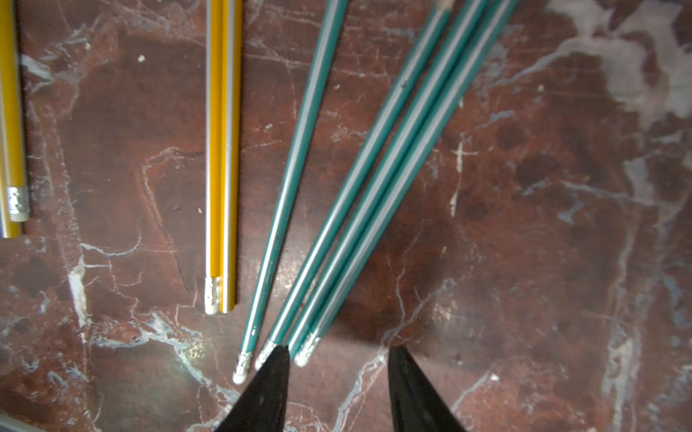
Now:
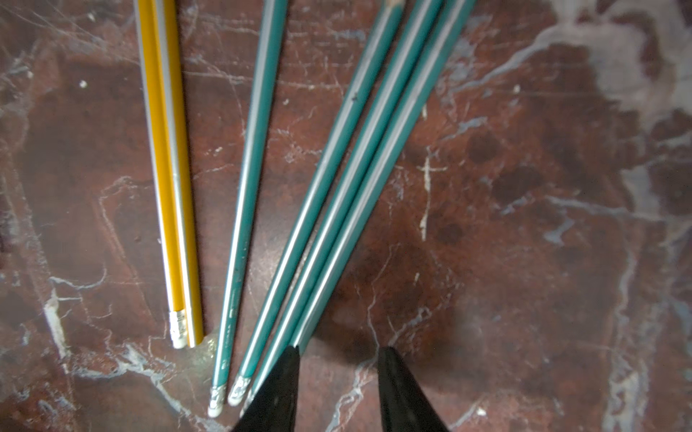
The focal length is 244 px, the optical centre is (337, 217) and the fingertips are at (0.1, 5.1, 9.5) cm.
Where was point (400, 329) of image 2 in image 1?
[425, 298]
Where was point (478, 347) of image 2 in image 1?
[495, 315]
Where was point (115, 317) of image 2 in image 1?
[144, 285]
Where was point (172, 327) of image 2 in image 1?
[207, 293]
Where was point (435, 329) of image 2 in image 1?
[458, 299]
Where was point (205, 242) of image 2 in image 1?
[246, 212]
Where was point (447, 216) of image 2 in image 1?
[475, 195]
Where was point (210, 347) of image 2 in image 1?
[241, 315]
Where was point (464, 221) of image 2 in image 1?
[490, 200]
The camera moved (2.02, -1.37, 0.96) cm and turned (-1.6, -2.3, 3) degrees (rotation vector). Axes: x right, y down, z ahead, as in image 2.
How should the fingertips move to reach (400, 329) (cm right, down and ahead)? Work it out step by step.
Match in image 1: (425, 298)
Lens distortion: small
Corrected for the turn = (425, 298) rotated by (1.6, 2.3, -3) degrees = (439, 287)
Disparity in y = 287 − 329 = -42 px
Pixels from centre = 287 − 217 = 70 px
Depth = (focal length × move down − pixels from centre × move ahead) ÷ disparity = (244 × (-1.37) − 70 × 0.96) ÷ (-42) = (-334.28 − 67.2) ÷ (-42) = -401.48 ÷ (-42) = 9.6 cm
Right of the camera ≈ 2.5 cm
Down from the camera ≈ 4.1 cm
From the fingertips = (right, down, depth) − fingertips = (2.5, 4.1, 9.6) − (0.1, 5.1, 9.5) = (2.4, -1.0, 0.1) cm
Would the fingertips close on that exact spot? maybe
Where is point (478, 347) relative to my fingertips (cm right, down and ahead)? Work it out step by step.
Match in image 1: (495, 315)
Lens distortion: small
Corrected for the turn = (495, 315) rotated by (1.6, 2.3, -3) degrees = (512, 301)
Disparity in y = 301 − 347 = -46 px
Pixels from centre = 301 − 217 = 84 px
Depth = (focal length × move down − pixels from centre × move ahead) ÷ disparity = (244 × (-1.37) − 84 × 0.96) ÷ (-46) = (-334.28 − 80.64) ÷ (-46) = -414.92 ÷ (-46) = 9.0 cm
Right of the camera ≈ 5.2 cm
Down from the camera ≈ 4.5 cm
From the fingertips = (right, down, depth) − fingertips = (5.2, 4.5, 9.0) − (0.1, 5.1, 9.5) = (5.1, -0.6, -0.5) cm
Would the fingertips close on that exact spot? no
